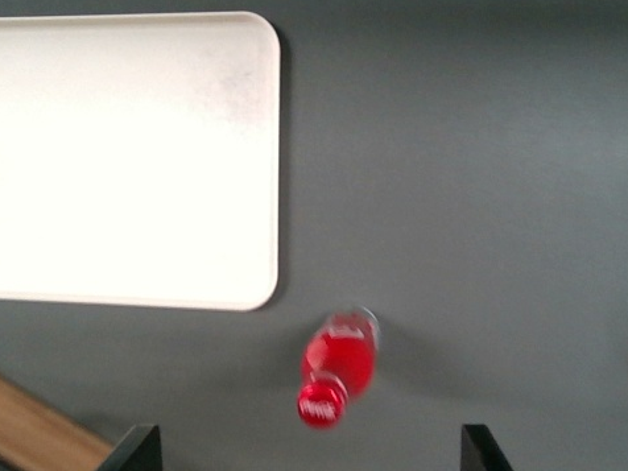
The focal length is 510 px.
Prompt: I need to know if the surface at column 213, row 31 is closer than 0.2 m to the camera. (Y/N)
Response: N

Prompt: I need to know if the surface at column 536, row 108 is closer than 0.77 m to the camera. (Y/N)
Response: Y

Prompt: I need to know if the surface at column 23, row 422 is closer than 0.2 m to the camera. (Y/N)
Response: N

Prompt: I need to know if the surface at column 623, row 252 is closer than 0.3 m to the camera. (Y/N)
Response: N

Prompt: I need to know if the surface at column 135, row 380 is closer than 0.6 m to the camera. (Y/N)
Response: Y

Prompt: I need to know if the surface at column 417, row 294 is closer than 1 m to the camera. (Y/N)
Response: Y

